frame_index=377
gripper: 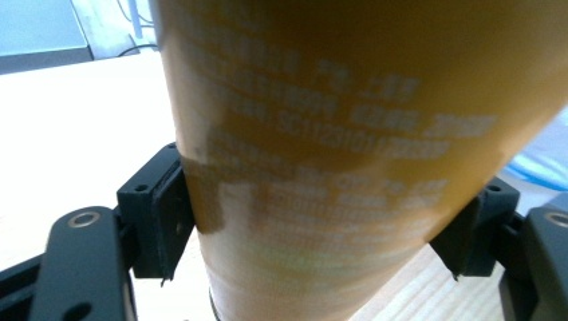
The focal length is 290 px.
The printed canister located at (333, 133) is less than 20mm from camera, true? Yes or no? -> no
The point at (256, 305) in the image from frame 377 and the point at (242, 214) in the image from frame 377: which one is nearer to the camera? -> the point at (242, 214) in the image from frame 377
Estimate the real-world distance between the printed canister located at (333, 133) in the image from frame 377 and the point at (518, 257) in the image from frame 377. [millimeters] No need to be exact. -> 62mm
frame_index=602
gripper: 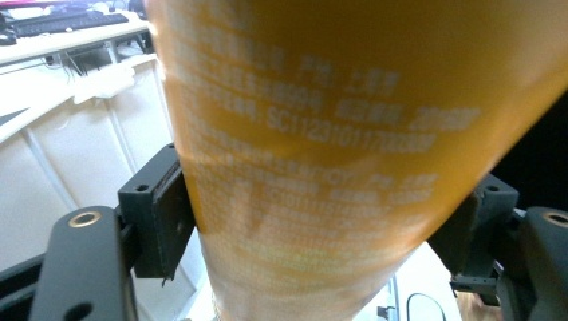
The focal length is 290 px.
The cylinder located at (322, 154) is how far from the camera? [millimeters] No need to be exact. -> 50mm
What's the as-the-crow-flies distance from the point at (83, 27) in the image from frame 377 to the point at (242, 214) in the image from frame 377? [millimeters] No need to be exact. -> 2152mm
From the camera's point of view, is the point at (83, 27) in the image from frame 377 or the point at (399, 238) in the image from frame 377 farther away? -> the point at (83, 27) in the image from frame 377
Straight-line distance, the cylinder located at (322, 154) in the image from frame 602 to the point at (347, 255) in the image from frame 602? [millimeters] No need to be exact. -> 30mm
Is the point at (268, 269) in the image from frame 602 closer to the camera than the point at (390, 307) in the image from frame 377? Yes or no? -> yes
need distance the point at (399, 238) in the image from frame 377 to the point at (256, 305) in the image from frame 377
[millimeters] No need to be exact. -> 51mm
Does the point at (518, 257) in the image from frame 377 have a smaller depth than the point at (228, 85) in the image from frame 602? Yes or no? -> no
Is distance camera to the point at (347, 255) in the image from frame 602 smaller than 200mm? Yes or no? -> yes
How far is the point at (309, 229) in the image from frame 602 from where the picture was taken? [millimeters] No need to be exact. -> 62mm
